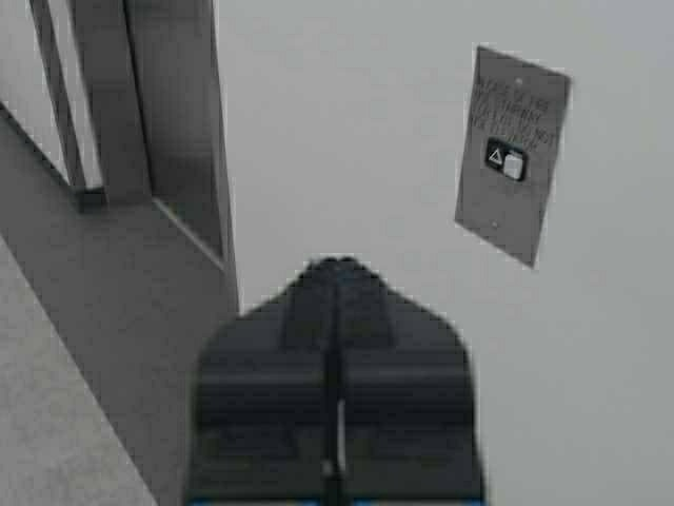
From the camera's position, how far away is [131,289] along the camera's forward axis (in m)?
1.972

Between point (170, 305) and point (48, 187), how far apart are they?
87.8cm

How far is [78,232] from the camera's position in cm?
221.7

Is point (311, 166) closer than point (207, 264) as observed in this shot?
Yes

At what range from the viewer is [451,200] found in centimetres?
72.9

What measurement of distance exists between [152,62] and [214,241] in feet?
1.891

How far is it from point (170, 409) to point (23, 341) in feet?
1.591

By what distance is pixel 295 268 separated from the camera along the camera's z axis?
1.080 meters

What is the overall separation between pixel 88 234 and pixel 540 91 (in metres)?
1.929

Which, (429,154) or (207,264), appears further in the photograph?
(207,264)

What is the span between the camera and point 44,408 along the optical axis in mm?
1581

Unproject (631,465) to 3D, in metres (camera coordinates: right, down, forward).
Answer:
(0.250, 0.214, 0.634)

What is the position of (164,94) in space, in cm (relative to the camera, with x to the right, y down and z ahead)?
(-60.3, -43.1, 206.1)

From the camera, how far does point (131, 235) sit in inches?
87.04

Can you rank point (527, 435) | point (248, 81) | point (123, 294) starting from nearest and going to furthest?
point (527, 435)
point (248, 81)
point (123, 294)

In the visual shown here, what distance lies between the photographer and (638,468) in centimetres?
62.8

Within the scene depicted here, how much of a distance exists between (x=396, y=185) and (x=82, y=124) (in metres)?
1.781

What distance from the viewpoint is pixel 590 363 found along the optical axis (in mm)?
638

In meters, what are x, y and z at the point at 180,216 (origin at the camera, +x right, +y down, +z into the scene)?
(-0.616, -0.067, 2.289)

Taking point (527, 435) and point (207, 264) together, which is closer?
point (527, 435)

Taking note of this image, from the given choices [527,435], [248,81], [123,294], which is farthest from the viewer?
[123,294]

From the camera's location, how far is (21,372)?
5.486 feet

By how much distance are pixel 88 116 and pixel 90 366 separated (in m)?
0.919
